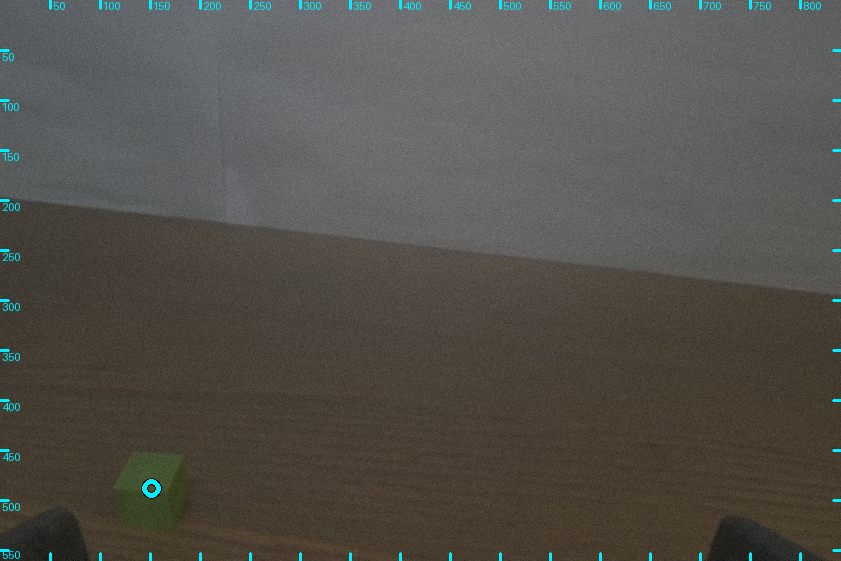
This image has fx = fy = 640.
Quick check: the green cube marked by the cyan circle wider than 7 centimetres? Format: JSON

{"estimate": false}

